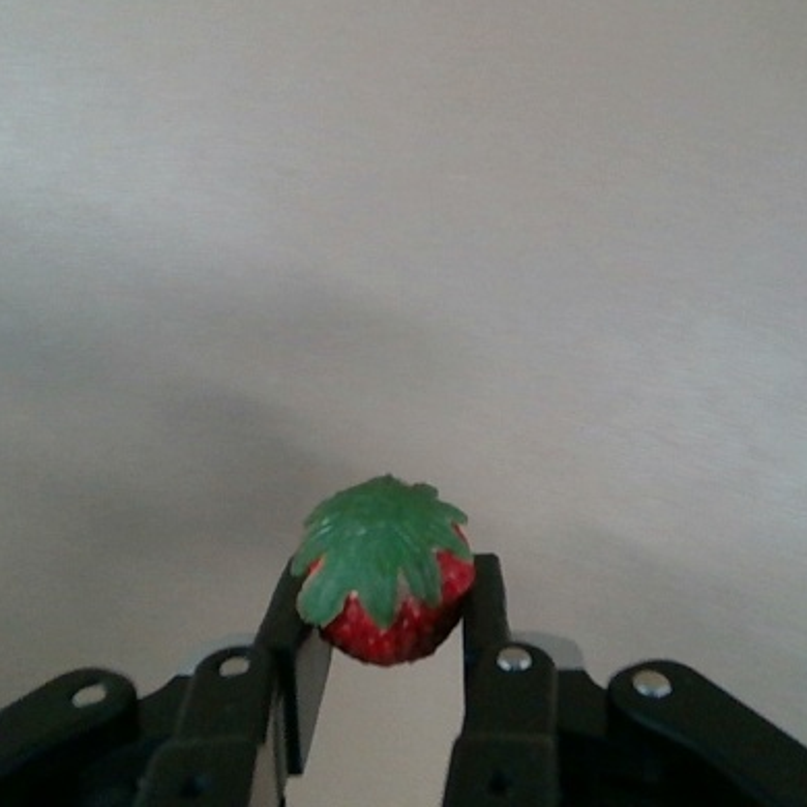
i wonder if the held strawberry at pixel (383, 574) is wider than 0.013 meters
yes
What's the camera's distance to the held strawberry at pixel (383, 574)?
about 13.6 centimeters
